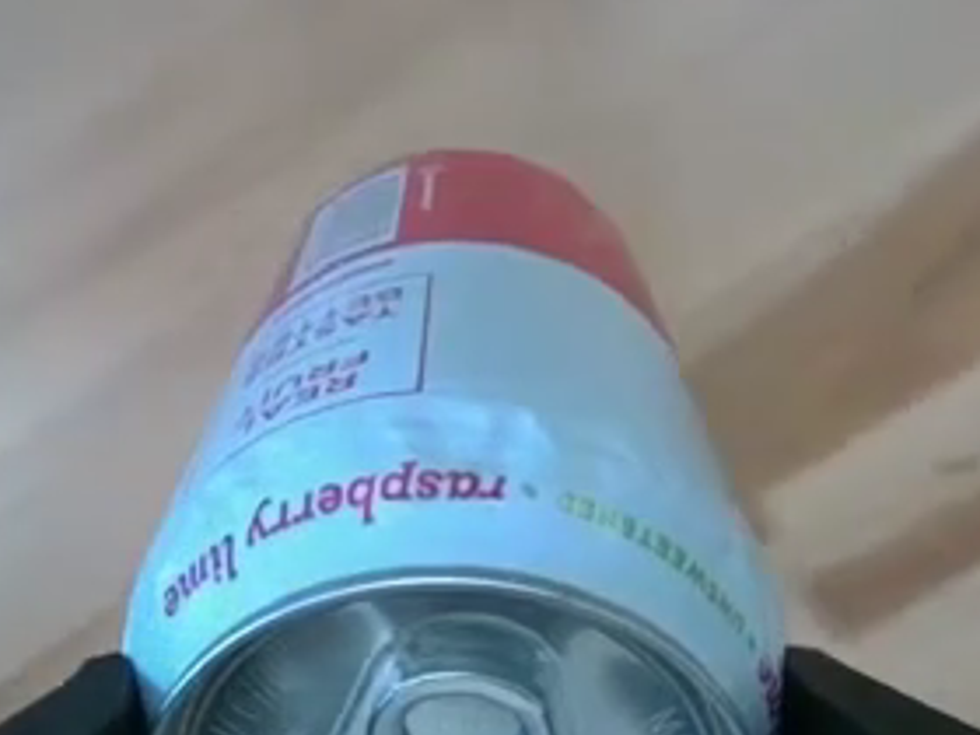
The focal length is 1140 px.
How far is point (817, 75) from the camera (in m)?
0.198
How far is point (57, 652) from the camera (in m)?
0.233
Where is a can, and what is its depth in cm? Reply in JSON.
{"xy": [456, 638], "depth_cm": 9.6}
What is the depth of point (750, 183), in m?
0.205
